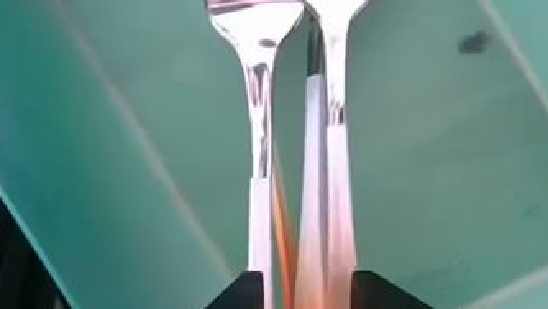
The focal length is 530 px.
- What depth would a depth sensor at the camera report for the translucent teal bin at (514, 194)?
Options: 24 centimetres | 16 centimetres | 11 centimetres
- 16 centimetres
- Checking: how far is the spot at (460, 152) from my camera right now?
Options: 16 centimetres | 4 centimetres | 2 centimetres | 8 centimetres
- 16 centimetres
- Camera distance of the spot at (381, 155)?
Options: 17 centimetres | 11 centimetres
- 17 centimetres
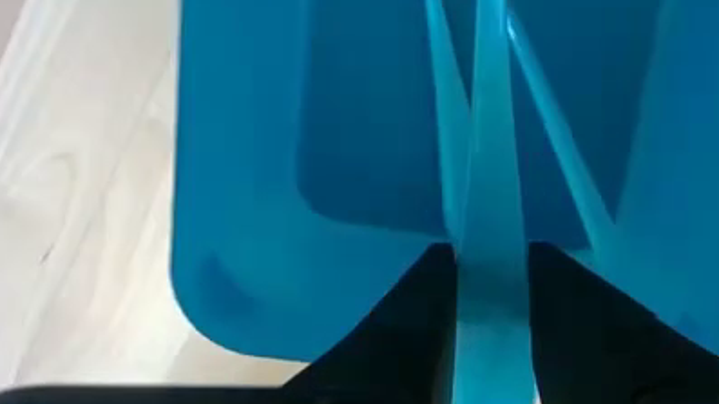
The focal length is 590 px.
- What depth would a depth sensor at the camera report for the spot at (296, 29)?
Options: 35 centimetres | 69 centimetres | 17 centimetres
- 17 centimetres
- Checking: how far is the blue-handled fork at (486, 105) from my camera right now?
Options: 3 centimetres | 5 centimetres | 10 centimetres
- 10 centimetres
- Camera distance of the spot at (104, 13)?
Options: 19 centimetres | 71 centimetres | 10 centimetres | 37 centimetres
- 19 centimetres
